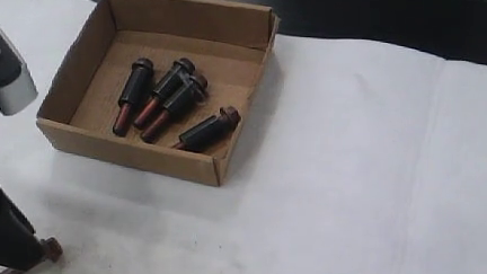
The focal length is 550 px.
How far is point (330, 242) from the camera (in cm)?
39.3
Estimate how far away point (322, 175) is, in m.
0.419
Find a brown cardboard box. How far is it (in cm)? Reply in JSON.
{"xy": [228, 37], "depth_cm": 48.4}
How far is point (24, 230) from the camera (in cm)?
36.1
